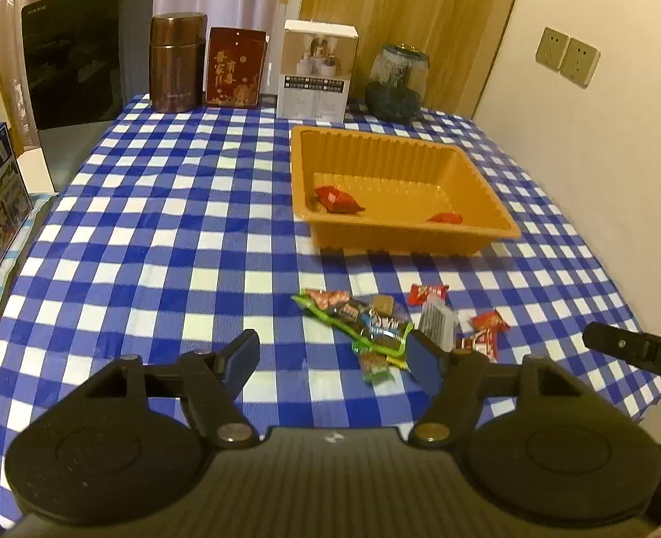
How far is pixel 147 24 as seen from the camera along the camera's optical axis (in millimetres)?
661

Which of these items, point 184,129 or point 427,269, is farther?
point 184,129

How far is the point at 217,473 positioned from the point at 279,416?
0.693 ft

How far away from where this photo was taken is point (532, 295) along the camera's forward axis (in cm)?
38.1

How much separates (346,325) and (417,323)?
81mm

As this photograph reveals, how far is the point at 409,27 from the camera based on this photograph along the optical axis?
23.44 inches

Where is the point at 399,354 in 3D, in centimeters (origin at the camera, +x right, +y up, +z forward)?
(5.9, -7.4, 27.9)

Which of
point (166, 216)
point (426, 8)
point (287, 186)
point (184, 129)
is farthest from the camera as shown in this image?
point (426, 8)

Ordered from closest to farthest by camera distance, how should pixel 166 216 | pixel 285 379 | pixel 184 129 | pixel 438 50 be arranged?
pixel 285 379, pixel 166 216, pixel 184 129, pixel 438 50

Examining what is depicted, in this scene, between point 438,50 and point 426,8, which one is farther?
point 438,50

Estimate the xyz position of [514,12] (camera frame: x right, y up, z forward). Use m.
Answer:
(0.455, 0.624, 0.553)

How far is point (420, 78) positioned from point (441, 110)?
0.211 m

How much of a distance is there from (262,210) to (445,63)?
2.028ft

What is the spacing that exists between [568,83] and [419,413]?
2.203 feet

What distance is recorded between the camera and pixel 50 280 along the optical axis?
0.875 ft

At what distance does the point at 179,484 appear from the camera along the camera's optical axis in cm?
4.5

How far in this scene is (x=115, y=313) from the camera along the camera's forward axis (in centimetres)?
26.6

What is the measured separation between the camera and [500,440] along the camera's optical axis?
0.054 meters

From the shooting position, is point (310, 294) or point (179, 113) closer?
point (310, 294)

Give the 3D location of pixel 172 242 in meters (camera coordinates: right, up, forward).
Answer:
(-0.173, 0.028, 0.341)

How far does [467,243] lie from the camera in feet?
1.247

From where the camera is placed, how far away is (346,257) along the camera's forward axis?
37.5cm
